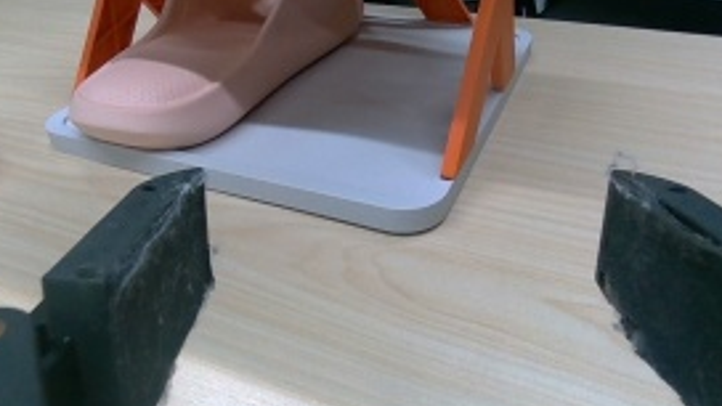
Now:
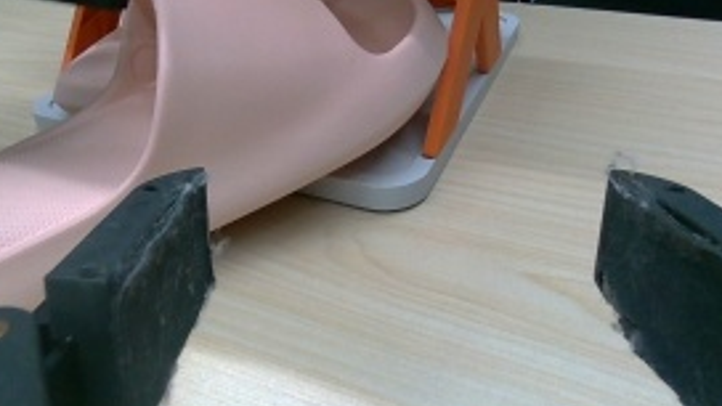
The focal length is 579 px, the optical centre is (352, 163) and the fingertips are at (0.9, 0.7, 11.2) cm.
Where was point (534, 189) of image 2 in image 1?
[554, 212]
